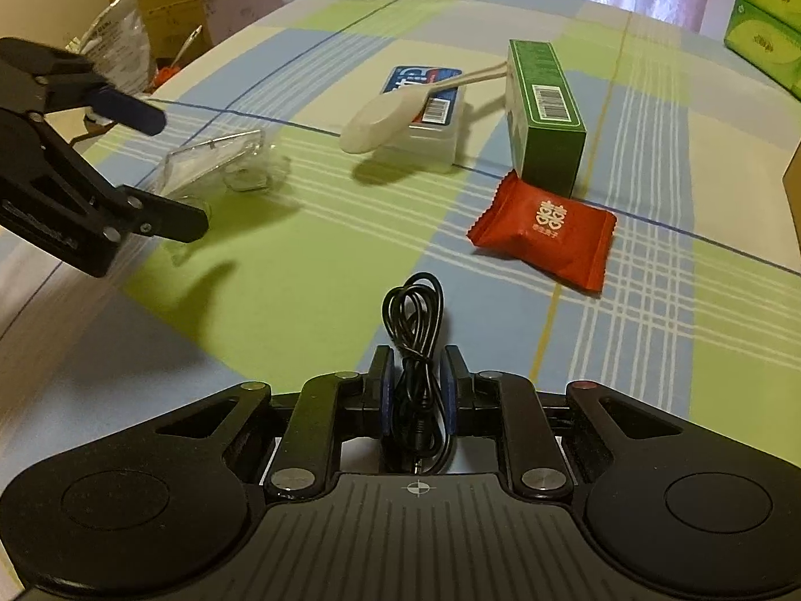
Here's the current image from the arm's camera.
Q1. To turn away from the red candy packet seen at (563, 237), should the wrist camera pan right or left?
A1. left

Q2. Suppose you trimmed away the left half of the picture. Would most of the red candy packet seen at (563, 237) remain?
A2. yes

